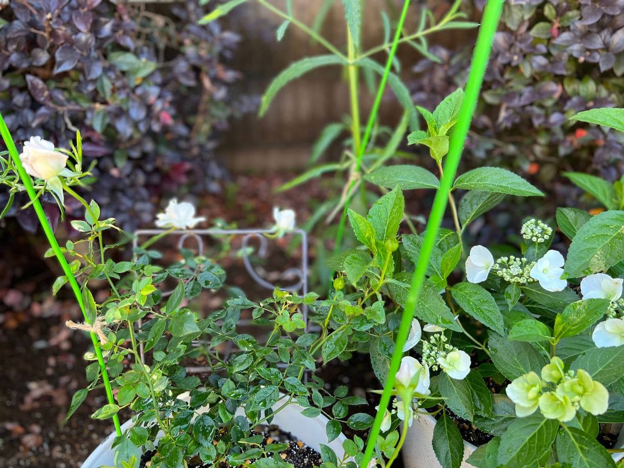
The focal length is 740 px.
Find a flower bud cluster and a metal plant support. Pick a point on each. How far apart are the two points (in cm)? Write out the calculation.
Flower bud cluster: at (558, 393), depth ≈ 57.0 cm
Metal plant support: at (246, 261), depth ≈ 88.2 cm
Offset across the image ≈ 28.4 cm
Depth offset = 88.2 - 57.0 = 31.2 cm
Total distance = sqrt(offset across the image^2 + depth offset^2) = sqrt(28.4^2 + 31.2^2) = 42.2 cm
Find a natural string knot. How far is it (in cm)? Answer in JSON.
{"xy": [91, 328], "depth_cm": 62.4}
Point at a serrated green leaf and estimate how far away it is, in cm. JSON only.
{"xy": [496, 182], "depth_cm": 66.4}
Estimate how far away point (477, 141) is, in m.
1.05
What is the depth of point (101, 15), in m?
0.95
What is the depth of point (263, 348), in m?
0.67
